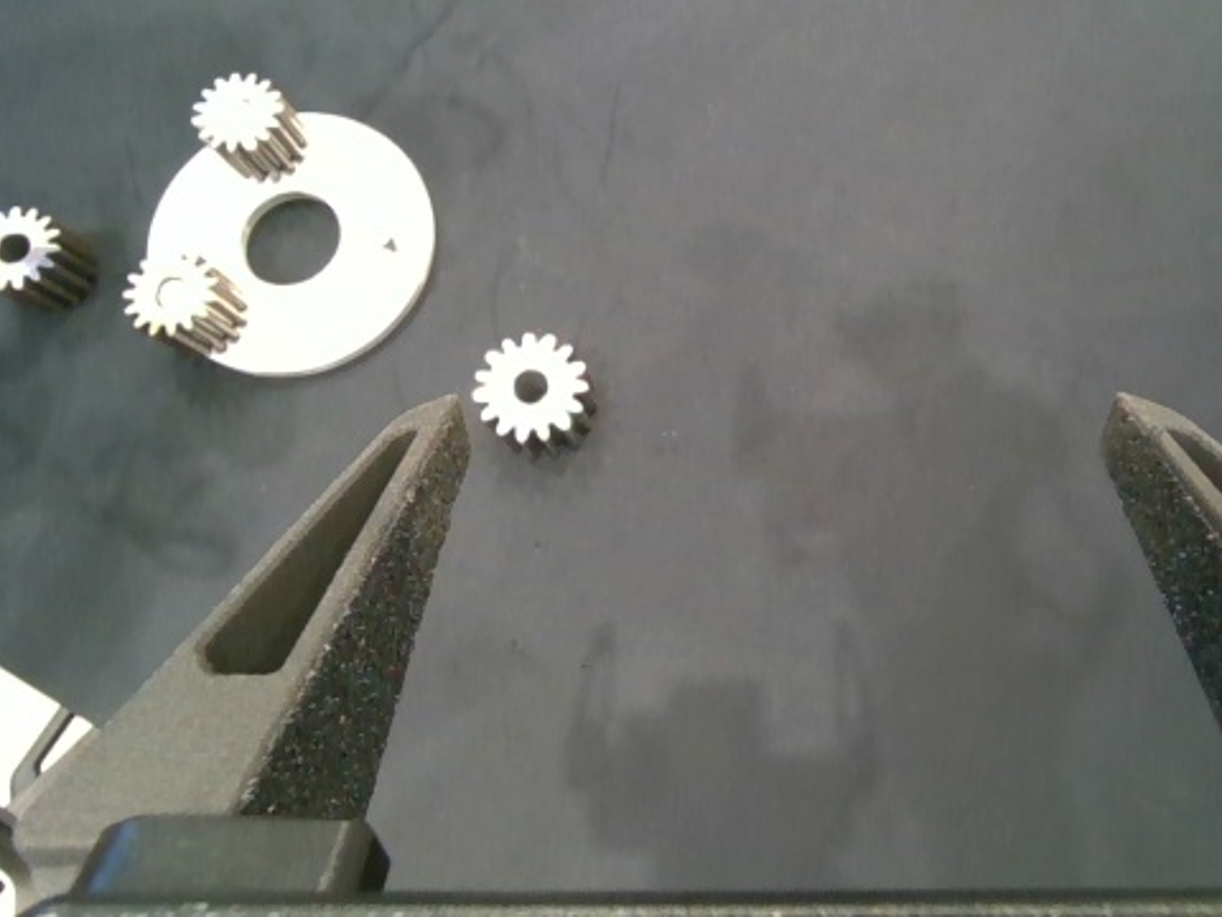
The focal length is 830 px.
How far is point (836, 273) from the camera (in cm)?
40.4
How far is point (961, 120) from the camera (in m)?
0.42
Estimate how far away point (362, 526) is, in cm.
9.7
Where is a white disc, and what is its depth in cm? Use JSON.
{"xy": [316, 319], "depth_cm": 39.0}
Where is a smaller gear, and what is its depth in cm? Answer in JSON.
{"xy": [248, 123], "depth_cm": 38.4}
